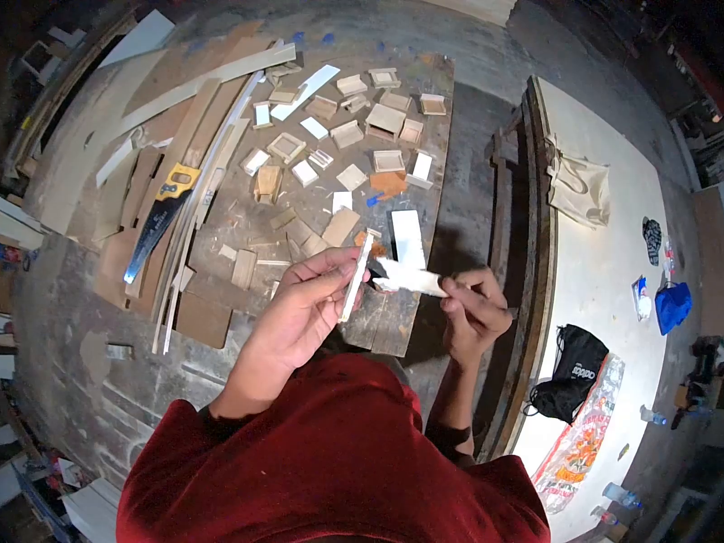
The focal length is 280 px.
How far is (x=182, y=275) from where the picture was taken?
0.672m

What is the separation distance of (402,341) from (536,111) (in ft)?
3.821

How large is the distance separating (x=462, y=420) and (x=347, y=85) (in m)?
0.982

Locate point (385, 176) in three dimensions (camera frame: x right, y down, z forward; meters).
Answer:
(0.070, -0.271, 0.774)

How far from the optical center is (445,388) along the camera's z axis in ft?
1.185

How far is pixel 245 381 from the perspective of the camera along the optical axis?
25.8 cm

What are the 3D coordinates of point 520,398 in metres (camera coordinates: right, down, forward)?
(0.530, 0.415, 0.750)

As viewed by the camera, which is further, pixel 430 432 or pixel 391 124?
pixel 391 124

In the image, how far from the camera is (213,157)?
0.714m

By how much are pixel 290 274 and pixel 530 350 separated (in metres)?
0.852

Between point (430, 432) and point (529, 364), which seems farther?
point (529, 364)

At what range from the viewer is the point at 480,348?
28.3cm

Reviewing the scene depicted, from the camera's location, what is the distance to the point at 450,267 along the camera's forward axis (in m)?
1.445

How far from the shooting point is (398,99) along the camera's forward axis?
2.640 ft

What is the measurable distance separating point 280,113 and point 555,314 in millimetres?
1106

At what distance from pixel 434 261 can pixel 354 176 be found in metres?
0.824

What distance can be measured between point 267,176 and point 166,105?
0.538 meters

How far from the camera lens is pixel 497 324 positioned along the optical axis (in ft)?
0.859

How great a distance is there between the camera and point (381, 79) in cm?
81.8

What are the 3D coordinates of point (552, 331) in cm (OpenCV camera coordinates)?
(63.1, 19.7, 75.0)
